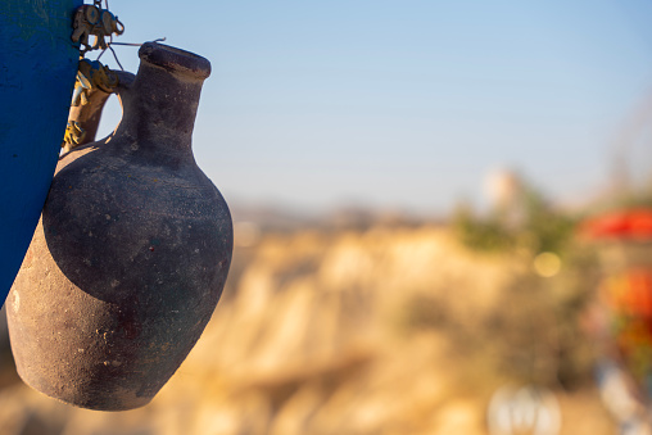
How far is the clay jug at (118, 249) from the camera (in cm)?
82.3
